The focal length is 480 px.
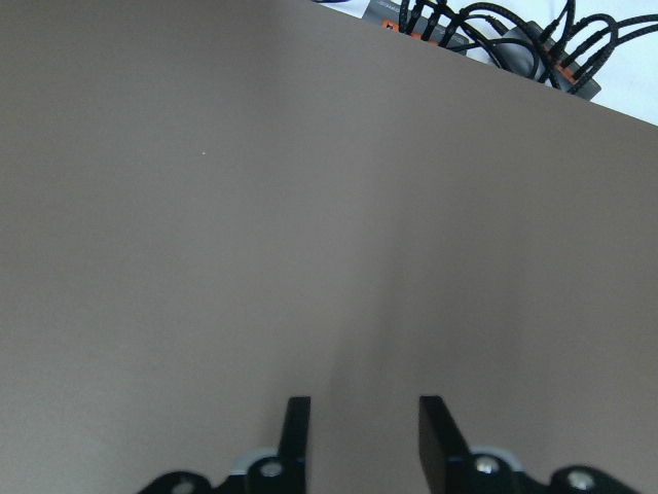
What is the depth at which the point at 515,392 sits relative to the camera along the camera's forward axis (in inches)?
10.55

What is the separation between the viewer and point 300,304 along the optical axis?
0.252m

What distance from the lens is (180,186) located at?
0.845 feet

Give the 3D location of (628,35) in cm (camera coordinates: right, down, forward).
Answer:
(24.7, -17.6, 39.1)

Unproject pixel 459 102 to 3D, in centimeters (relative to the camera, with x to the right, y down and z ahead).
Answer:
(8.7, -9.9, 32.2)

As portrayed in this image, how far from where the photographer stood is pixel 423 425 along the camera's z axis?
5.58 inches

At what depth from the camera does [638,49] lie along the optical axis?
455 mm

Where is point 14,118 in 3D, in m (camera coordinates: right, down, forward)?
(-0.164, -0.068, 0.249)

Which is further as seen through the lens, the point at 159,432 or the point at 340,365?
the point at 340,365

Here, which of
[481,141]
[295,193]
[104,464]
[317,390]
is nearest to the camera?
[104,464]

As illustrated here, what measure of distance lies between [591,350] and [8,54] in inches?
14.81

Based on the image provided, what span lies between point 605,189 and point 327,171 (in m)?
0.201

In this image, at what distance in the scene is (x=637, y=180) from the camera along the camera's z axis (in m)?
0.347

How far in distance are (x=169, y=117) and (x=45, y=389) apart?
0.499 feet

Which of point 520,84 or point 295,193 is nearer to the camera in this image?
point 295,193

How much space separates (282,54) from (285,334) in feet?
0.577

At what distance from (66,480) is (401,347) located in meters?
0.167

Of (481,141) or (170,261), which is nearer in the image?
(170,261)

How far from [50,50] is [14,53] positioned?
18 mm

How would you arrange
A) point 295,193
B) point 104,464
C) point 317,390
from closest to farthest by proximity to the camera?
point 104,464 → point 317,390 → point 295,193

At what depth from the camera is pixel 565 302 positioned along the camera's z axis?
29.7 centimetres

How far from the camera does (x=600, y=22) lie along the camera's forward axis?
417mm

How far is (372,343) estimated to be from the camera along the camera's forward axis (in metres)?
0.255
